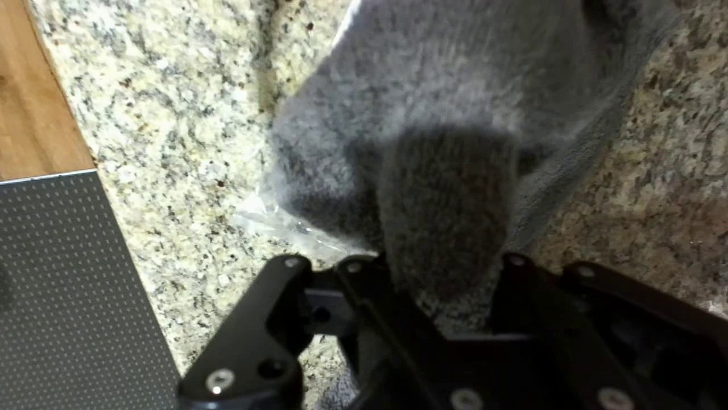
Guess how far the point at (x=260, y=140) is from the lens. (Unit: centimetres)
29.1 cm
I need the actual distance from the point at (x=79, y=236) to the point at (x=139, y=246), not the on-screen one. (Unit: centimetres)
112.5 cm
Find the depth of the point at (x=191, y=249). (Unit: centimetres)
32.0 cm
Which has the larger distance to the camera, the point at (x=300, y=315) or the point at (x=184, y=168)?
the point at (x=184, y=168)
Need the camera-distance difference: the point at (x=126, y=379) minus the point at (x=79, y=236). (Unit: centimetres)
24.0 cm
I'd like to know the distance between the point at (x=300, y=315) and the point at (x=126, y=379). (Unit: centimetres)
168.8 cm
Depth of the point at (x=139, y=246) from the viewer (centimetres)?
31.2 cm
